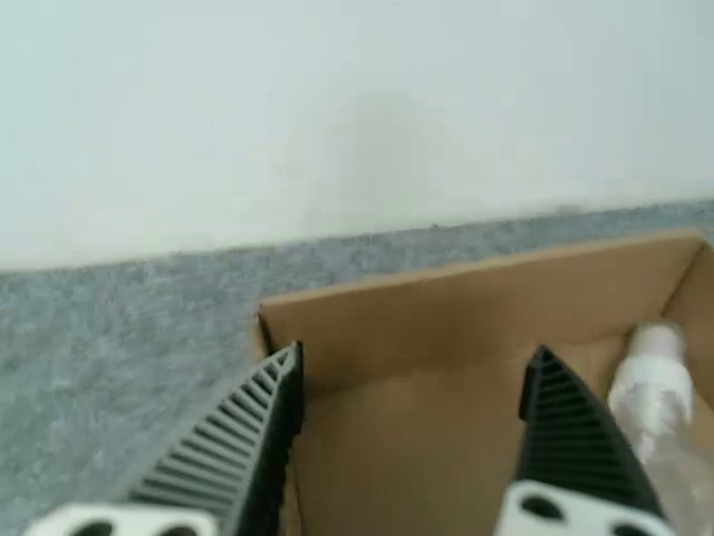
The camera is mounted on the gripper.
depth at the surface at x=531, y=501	7.4 centimetres
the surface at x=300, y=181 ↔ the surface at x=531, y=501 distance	24.4 centimetres
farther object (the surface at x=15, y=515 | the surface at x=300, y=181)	the surface at x=300, y=181
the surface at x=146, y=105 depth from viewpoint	25.1 centimetres
